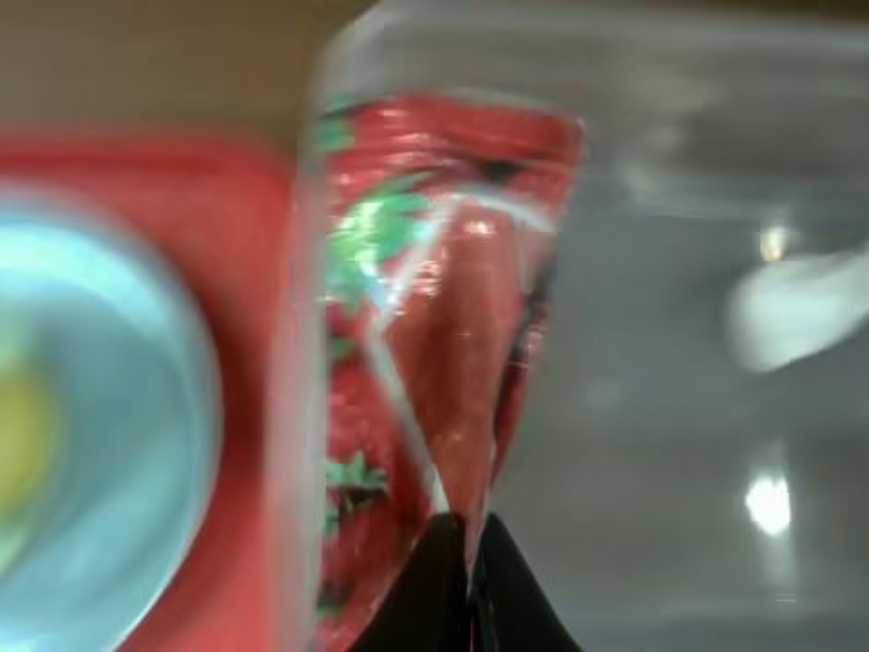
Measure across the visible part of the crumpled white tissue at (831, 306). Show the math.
True span ≈ 3.3 cm
Opposite edges: (811, 255), (844, 338)
Span in the image = √((844 - 811)² + (338 - 255)²) = 89 px
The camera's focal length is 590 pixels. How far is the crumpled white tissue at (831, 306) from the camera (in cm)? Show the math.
Depth = focal length · true span / span in the image = 590 · 3.3 / 89 = 21.9 cm
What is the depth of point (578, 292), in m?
0.250
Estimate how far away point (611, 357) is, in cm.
24.6
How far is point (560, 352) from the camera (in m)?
0.245
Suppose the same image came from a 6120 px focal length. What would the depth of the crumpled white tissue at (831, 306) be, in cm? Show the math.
Depth = focal length · true span / span in the image = 6120 · 3.3 / 89 = 226.9 cm
